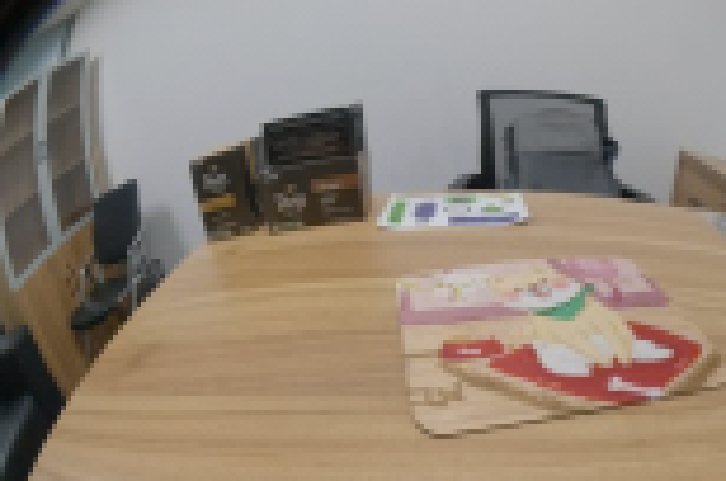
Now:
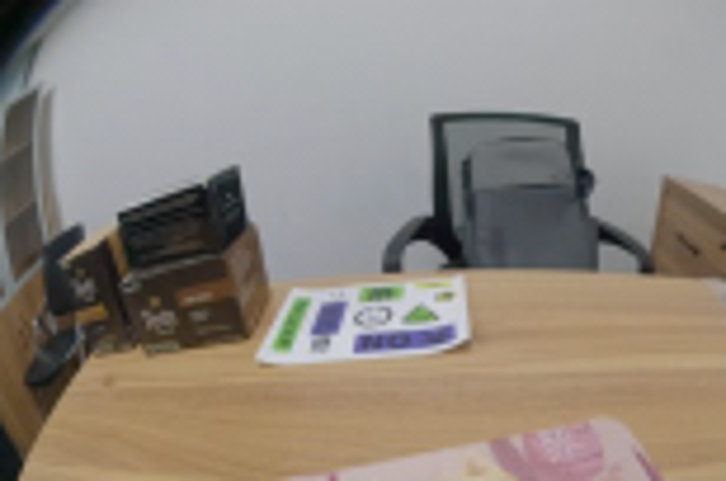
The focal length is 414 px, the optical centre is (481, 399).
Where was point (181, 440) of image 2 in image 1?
[321, 265]
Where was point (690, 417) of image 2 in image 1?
[677, 266]
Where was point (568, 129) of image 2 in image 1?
[596, 107]
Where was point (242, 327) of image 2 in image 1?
[360, 211]
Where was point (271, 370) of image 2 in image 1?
[388, 231]
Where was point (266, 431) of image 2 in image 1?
[393, 256]
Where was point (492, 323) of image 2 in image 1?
[543, 214]
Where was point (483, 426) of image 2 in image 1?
[541, 256]
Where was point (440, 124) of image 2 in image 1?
[487, 98]
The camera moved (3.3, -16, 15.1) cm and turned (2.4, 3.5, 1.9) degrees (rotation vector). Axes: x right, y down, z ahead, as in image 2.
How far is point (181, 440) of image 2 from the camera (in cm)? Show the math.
Same point in image 1: (321, 265)
Lens distortion: too large to triangulate
Depth by eye ≈ 26.7 cm
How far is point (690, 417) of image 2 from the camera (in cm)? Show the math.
Same point in image 1: (677, 266)
Lens distortion: too large to triangulate
Depth by eye ≈ 30.1 cm
